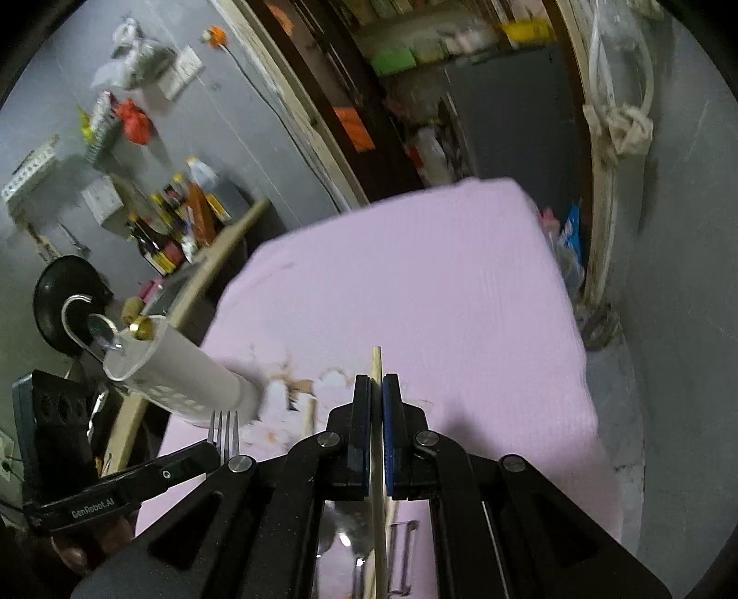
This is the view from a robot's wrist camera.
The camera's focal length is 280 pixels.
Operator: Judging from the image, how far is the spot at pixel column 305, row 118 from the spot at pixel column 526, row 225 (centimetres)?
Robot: Estimated: 58.7 centimetres.
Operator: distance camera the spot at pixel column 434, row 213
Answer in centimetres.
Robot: Depth: 33.6 centimetres.
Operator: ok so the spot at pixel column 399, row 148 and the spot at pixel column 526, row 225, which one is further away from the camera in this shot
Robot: The more distant is the spot at pixel column 399, row 148.
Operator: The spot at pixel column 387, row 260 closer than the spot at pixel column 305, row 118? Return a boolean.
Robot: True
